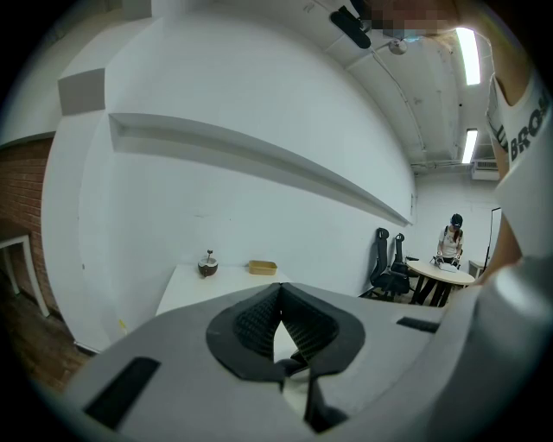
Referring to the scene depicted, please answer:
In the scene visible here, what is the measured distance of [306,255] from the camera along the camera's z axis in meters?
1.045

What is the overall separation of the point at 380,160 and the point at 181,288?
2.256 m

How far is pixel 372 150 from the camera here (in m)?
1.251

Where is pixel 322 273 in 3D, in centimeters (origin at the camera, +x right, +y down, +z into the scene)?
(43.3, 52.8, 117.1)

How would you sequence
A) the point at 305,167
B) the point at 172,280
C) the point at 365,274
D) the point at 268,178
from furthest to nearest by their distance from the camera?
1. the point at 365,274
2. the point at 305,167
3. the point at 268,178
4. the point at 172,280

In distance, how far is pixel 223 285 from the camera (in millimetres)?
546

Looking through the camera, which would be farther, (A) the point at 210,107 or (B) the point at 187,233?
(B) the point at 187,233

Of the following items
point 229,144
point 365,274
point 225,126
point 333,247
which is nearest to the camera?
point 225,126

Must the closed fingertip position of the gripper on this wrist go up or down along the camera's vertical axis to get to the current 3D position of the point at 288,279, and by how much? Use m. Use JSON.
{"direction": "down", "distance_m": 0.309}

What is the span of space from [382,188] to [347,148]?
87.7 cm

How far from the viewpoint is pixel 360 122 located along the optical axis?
3.677 ft

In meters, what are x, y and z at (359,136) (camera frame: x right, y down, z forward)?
(0.841, -0.853, 1.093)

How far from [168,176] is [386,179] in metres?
2.344

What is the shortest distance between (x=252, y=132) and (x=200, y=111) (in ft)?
0.938

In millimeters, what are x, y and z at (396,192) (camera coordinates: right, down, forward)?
(2022, -460, 1757)

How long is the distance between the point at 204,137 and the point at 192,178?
25.0 centimetres

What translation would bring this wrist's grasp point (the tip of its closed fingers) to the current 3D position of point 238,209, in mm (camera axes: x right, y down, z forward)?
(-248, -111, 654)

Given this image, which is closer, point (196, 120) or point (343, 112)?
point (196, 120)

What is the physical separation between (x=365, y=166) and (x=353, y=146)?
272 mm

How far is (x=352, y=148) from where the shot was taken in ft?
3.404

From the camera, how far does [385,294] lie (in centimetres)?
186.1

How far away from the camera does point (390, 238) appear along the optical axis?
2088 millimetres

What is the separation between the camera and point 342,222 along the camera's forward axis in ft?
4.068

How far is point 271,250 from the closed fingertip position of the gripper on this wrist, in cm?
80.2

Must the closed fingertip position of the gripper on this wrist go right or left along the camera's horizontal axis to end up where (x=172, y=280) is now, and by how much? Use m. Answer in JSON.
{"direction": "left", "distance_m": 0.482}

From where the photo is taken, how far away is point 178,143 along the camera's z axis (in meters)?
0.567

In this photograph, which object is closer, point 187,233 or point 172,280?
point 172,280
